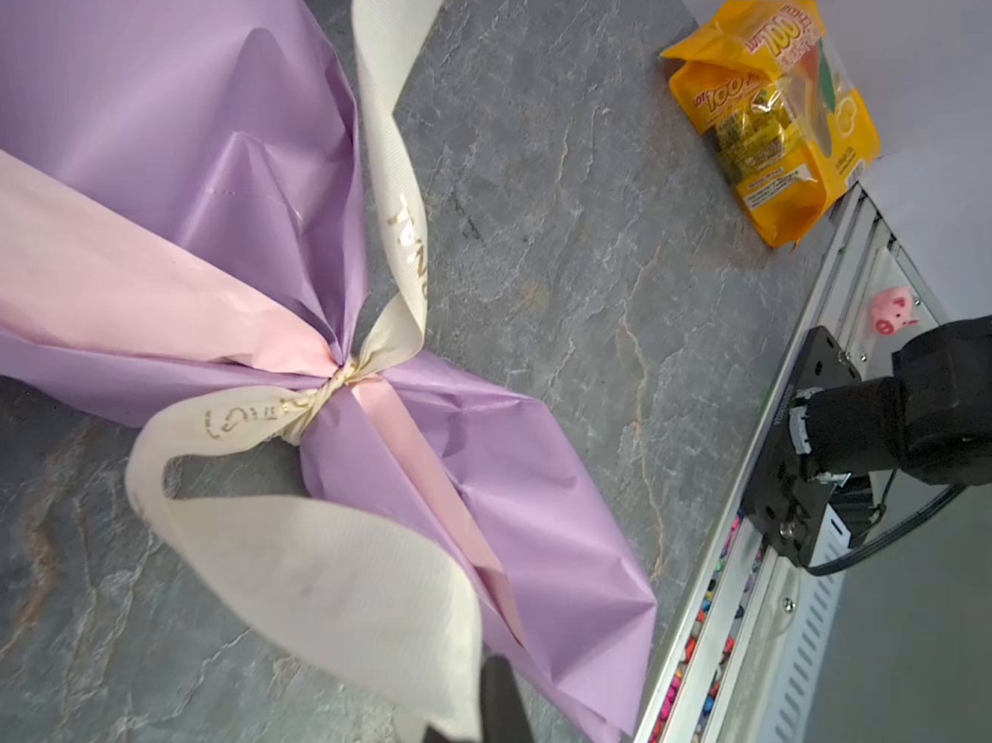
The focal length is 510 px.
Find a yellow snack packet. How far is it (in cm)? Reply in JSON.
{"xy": [764, 90], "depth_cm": 37.9}
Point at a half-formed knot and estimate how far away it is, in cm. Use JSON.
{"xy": [316, 396], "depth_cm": 19.2}
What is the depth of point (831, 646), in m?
0.38
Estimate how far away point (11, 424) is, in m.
0.19
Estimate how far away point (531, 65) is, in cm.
35.0
